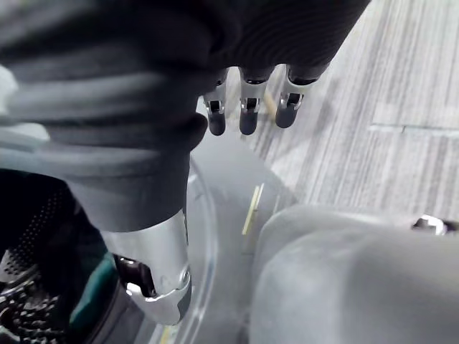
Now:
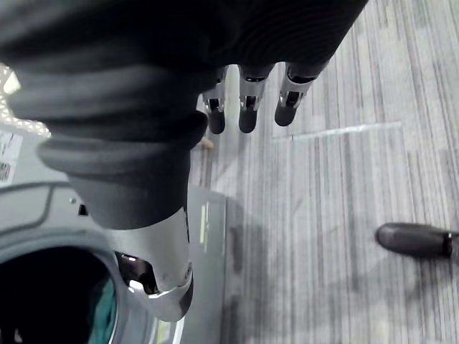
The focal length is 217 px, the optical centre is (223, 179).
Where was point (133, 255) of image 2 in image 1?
on the gripper
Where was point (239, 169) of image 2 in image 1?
[309, 155]
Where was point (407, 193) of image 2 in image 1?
out of view
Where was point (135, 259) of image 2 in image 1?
on the gripper
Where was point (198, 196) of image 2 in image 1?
[254, 172]
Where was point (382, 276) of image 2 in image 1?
out of view
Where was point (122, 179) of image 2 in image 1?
on the gripper
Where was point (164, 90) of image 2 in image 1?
on the gripper
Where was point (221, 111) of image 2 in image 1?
on the gripper
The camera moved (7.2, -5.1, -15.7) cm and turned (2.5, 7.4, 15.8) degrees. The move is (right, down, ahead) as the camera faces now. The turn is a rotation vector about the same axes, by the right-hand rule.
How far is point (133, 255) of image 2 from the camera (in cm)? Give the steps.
In image 1: it moves with the camera, so can't triangulate
Estimated depth ~ 6.1 cm
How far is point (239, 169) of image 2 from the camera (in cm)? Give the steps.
In image 1: (309, 155)
Lens distortion: small
With the camera's turn undone = (309, 155) rotated by (-2.5, -7.4, -15.8) degrees = (270, 147)
Parallax in x = 270 - 239 = 31 px
Pixels from centre = 270 - 223 = 47 px
Depth = (focal length * move right - pixels from centre * move ahead) / parallax = (217 * 7.2 - 47 * (-15.7)) / 31 = (1562.4 - (-737.9)) / 31 = 2300.3 / 31 = 74.2 cm
